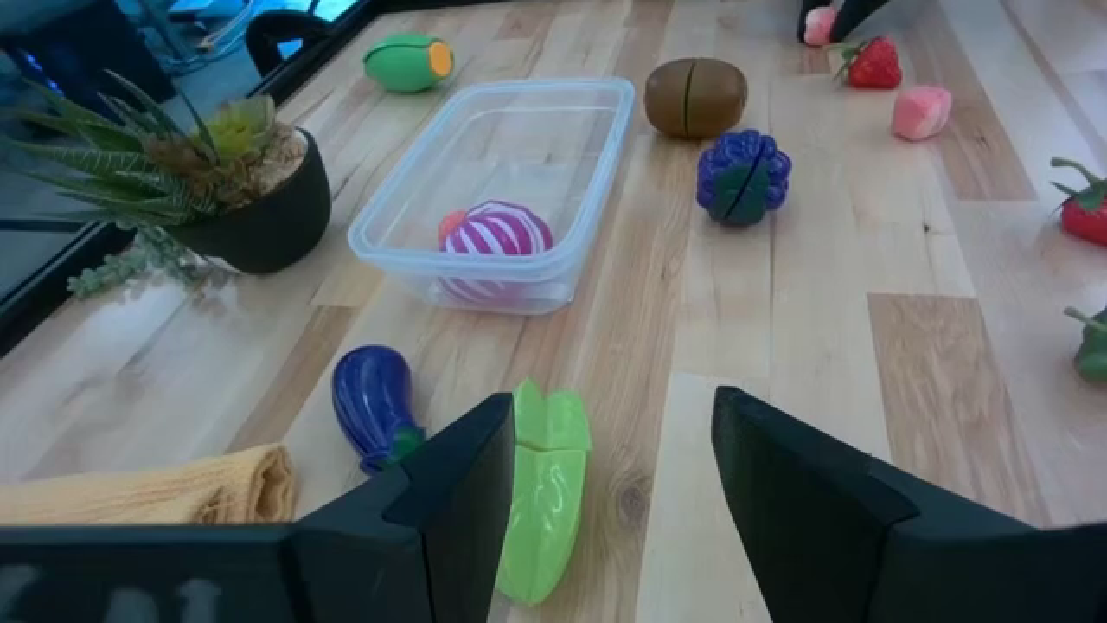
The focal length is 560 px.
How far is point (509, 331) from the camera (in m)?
0.29
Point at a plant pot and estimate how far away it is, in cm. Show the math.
Pixel: (267, 232)
Edge pixels: (213, 257), (326, 175)
Size in pixels = sqrt((326 - 213)^2 + (257 - 175)^2) = 140 px
Physical size: about 8.3 cm
Distance = focal length * physical size / size in pixels = 560 * 8.3 / 140 = 33.2 cm
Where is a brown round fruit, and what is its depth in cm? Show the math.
Pixel: (694, 101)
Edge pixels: (695, 59), (695, 137)
Size in pixels = 137 - 59 = 78 px
Physical size: about 4.8 cm
Distance = focal length * physical size / size in pixels = 560 * 4.8 / 78 = 34.5 cm
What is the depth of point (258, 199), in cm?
31.2
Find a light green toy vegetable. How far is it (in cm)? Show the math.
Pixel: (409, 59)
Edge pixels: (364, 63), (452, 63)
Size in pixels = 452 - 364 = 88 px
Physical size: about 8.1 cm
Distance = focal length * physical size / size in pixels = 560 * 8.1 / 88 = 51.5 cm
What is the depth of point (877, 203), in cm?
31.0
